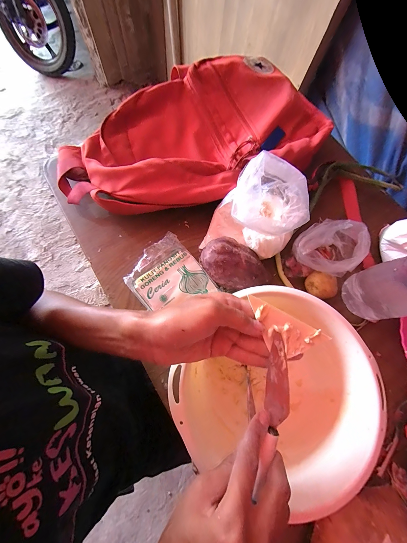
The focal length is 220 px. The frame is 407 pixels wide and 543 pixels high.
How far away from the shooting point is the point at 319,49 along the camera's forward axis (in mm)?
639

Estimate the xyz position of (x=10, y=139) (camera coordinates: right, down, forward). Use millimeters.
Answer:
(-1235, -847, 1409)

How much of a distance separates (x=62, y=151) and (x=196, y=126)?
26.9cm

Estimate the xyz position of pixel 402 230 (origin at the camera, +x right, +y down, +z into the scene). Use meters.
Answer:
(0.339, -0.070, 0.375)

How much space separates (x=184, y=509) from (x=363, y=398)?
0.243m

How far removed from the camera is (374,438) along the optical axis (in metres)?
0.253

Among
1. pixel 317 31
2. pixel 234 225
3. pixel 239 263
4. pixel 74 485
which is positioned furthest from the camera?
pixel 317 31

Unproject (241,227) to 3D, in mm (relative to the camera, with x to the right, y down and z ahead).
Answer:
(69, -78, 393)

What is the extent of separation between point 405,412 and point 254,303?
1.128ft

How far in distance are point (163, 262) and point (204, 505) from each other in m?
0.274

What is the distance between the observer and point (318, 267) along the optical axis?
14.07 inches

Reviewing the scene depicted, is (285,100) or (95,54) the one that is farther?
(95,54)

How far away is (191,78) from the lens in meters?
0.462

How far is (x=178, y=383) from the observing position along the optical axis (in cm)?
26.1

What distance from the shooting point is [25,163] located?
4.401 feet

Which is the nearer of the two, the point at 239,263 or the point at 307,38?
the point at 239,263

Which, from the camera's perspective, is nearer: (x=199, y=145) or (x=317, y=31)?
(x=199, y=145)

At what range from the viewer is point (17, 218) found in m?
1.237

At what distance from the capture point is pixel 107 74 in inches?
58.70

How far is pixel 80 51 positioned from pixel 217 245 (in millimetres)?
2184

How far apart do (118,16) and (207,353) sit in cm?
181.0

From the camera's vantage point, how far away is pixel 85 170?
42.8 cm

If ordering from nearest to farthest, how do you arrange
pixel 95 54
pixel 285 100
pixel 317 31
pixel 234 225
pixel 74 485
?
1. pixel 74 485
2. pixel 234 225
3. pixel 285 100
4. pixel 317 31
5. pixel 95 54
